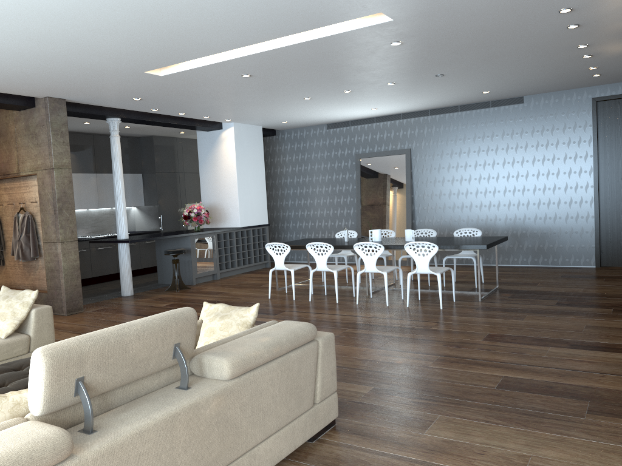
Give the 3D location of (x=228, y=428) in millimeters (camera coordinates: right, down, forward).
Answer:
(-381, 904, 2494)

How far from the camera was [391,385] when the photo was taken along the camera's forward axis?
4018 millimetres

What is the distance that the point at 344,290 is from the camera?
816 centimetres

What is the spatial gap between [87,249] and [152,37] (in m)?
6.38

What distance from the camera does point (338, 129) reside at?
11.4 metres

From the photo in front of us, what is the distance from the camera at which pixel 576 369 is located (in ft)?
13.5

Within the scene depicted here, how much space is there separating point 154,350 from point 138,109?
702 cm

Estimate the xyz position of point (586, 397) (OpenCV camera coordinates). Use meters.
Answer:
(1.83, 1.10, 3.58)

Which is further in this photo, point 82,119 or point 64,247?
point 82,119

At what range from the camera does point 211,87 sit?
23.8ft

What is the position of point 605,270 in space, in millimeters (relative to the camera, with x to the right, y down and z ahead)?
(4714, 607, 8611)

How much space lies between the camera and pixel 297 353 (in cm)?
299

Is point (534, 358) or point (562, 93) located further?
point (562, 93)

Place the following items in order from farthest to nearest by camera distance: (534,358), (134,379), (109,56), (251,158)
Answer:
1. (251,158)
2. (109,56)
3. (534,358)
4. (134,379)

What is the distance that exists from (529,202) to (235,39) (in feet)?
21.1

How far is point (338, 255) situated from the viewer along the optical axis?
9.00 metres

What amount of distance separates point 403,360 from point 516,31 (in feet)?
11.5

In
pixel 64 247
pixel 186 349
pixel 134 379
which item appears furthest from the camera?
pixel 64 247

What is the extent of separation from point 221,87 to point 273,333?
5.14 meters

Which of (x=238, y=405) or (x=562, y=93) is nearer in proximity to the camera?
(x=238, y=405)

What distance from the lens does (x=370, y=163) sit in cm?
1101

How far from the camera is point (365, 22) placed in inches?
198

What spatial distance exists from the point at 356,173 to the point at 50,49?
273 inches
